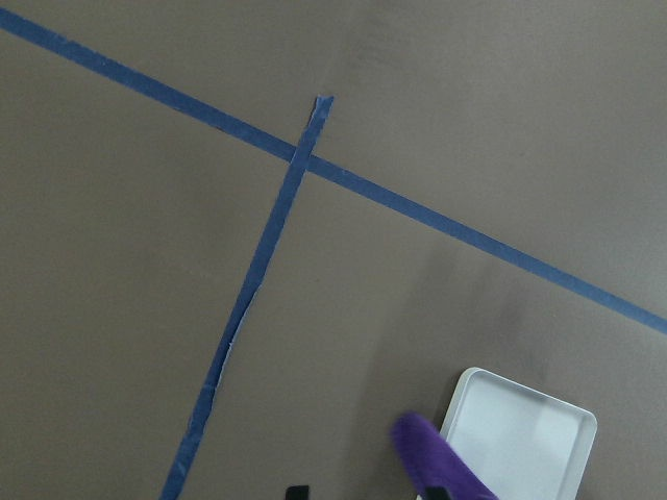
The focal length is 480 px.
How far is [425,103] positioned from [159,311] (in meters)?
0.199

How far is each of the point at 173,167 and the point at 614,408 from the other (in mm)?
334

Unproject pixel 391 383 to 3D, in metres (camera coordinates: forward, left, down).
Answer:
(0.293, -0.035, 0.079)

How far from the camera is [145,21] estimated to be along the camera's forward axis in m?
0.256

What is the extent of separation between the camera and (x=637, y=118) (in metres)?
0.350

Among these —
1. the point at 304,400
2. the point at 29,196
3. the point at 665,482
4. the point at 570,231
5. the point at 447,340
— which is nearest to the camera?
the point at 29,196

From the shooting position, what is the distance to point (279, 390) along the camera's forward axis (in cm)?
27.4

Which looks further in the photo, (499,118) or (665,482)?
(665,482)

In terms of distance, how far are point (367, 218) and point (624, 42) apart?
0.238m

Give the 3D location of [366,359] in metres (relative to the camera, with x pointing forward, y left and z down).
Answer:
(0.289, -0.019, 0.064)

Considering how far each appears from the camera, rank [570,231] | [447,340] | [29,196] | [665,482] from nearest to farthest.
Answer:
1. [29,196]
2. [447,340]
3. [570,231]
4. [665,482]

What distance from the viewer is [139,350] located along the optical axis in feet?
0.835

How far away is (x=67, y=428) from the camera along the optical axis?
245 mm

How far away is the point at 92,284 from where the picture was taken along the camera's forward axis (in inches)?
9.78

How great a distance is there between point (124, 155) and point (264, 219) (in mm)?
79

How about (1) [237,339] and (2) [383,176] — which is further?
(2) [383,176]

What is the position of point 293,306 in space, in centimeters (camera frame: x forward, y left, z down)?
(27.7, 2.3, 3.1)

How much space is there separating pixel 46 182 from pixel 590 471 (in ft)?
1.259

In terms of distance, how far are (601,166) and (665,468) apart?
0.227 m

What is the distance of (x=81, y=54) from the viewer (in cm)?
24.7

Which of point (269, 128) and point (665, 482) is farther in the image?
point (665, 482)

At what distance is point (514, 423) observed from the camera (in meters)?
0.316

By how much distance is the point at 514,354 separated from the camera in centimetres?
31.8
